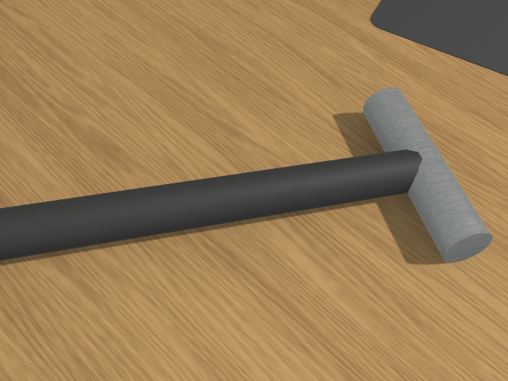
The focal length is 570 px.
Q1. Is it the case that the surface at (294, 198) lies farther from the camera than the surface at (458, 54)?
A) Yes
B) No
A1. B)

Q2. How far is the hammer @ (267, 195) from me, looking through this camera?
A) 290 millimeters
B) 426 millimeters
A2. A)

Q3. Which object lies further away from the lens, the surface at (29, 224) or the surface at (407, 183)?
A) the surface at (407, 183)
B) the surface at (29, 224)
A3. A)

Q4. What is the depth value of the surface at (12, 247)?
A) 121 millimeters
B) 178 millimeters
C) 82 millimeters
D) 262 millimeters
A4. D)

Q5. From this vantage point, how far off is the surface at (279, 36)?
A) 412 millimeters
B) 751 millimeters
A5. A)

Q6. Find the real distance, not the image one, between the surface at (315, 267) and the surface at (407, 183).
A) 32 millimeters
B) 71 millimeters
A6. B)

Q7. What's the length of the vector from the hammer @ (267, 195) to the surface at (12, 247)?
A) 85 millimeters
B) 124 millimeters
A7. B)

